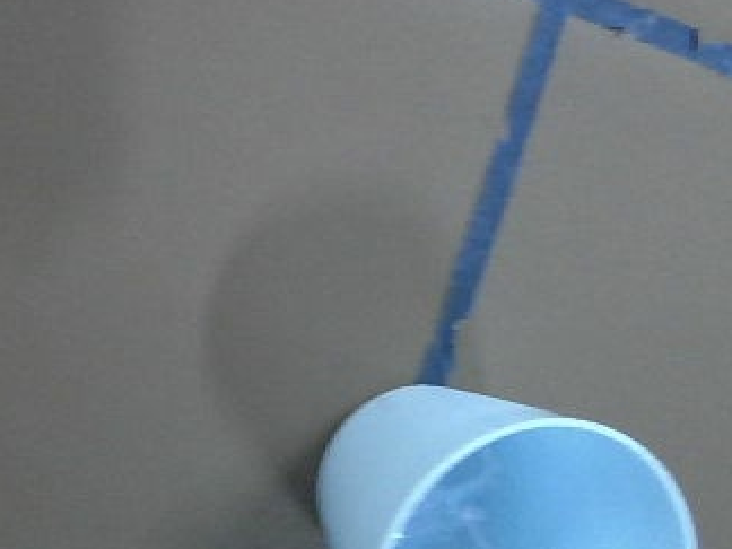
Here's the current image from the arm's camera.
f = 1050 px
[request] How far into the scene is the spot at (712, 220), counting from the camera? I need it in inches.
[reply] That's 13.1 in.
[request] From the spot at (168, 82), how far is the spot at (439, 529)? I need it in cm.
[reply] Straight line: 14.7 cm.
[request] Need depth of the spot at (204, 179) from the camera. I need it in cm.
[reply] About 28.5 cm from the camera.
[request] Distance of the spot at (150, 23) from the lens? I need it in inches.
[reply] 10.9 in.
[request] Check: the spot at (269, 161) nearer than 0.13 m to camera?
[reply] No.
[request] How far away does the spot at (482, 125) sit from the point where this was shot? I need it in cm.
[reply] That's 30.7 cm.
